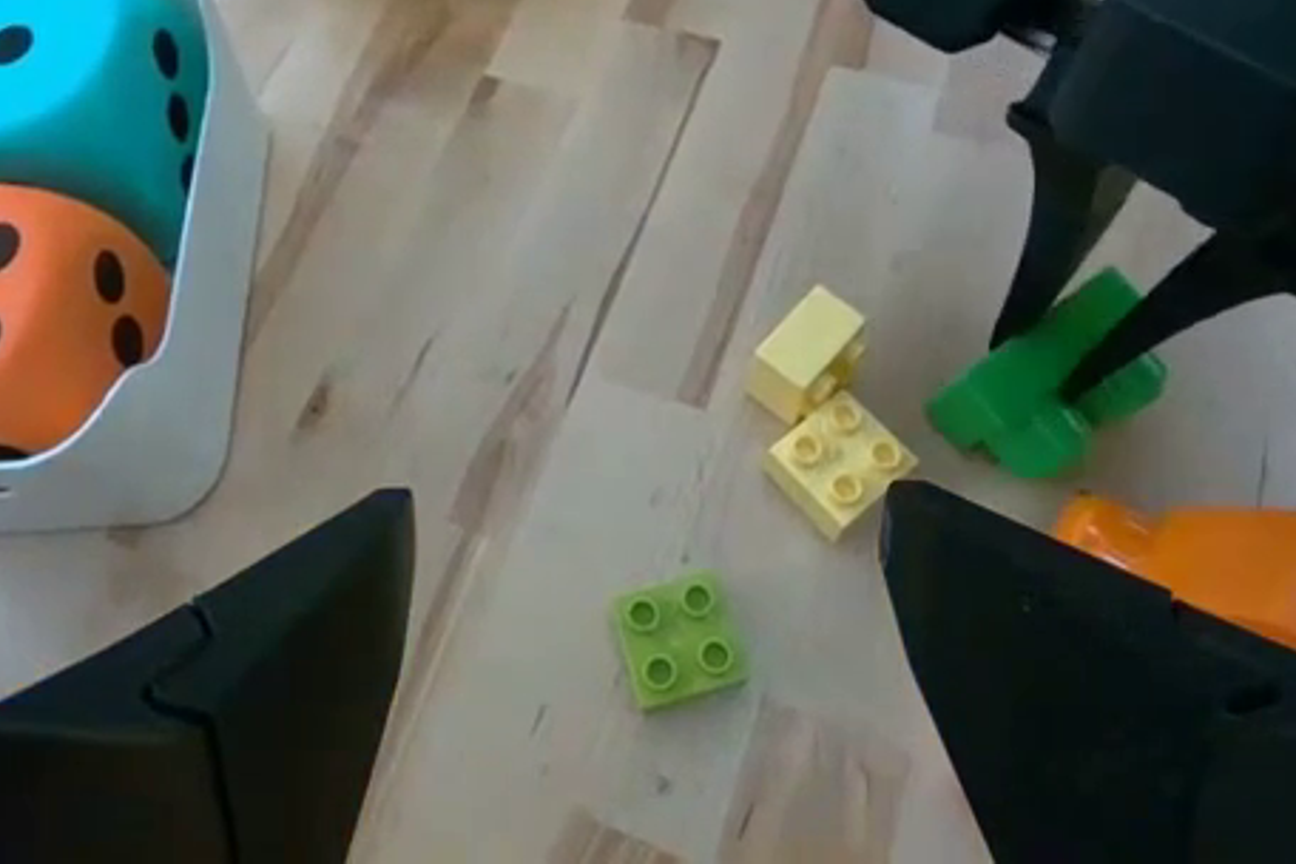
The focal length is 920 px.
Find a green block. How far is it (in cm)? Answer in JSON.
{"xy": [680, 640], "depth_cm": 25.7}
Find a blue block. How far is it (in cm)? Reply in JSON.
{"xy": [49, 83], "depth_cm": 28.4}
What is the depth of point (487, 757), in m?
0.269
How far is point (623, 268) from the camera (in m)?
0.333
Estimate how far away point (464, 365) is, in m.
0.323
